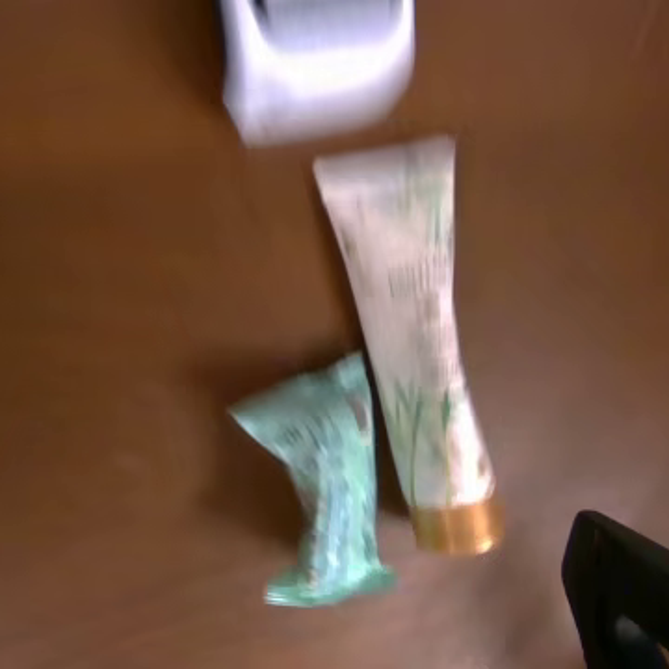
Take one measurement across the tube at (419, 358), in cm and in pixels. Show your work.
True span ≈ 20.7 cm
Opposite edges: (382, 149), (455, 553)
Span in the image = √((455 - 382)² + (553 - 149)²) = 411 px
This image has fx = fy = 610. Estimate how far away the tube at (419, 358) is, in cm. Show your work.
Distance = focal length × true span / span in the image = 610 × 20.7 / 411 = 30.7 cm
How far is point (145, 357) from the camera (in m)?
0.297
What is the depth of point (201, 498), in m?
0.309
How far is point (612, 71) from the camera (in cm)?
33.5
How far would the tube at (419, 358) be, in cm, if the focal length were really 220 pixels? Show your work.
Distance = focal length × true span / span in the image = 220 × 20.7 / 411 = 11.1 cm
